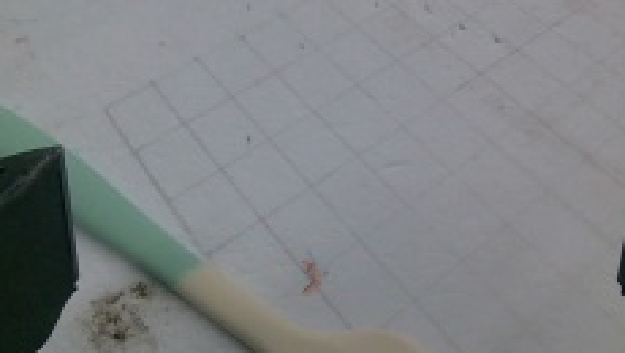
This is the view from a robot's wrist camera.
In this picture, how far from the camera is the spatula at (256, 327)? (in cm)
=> 16.3 cm.
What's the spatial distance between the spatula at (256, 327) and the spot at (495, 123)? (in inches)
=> 4.2 in.
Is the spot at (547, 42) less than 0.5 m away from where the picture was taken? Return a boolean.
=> True
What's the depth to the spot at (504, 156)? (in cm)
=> 19.7 cm.
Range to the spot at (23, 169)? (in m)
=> 0.083 m.
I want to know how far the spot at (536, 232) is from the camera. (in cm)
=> 18.2 cm.
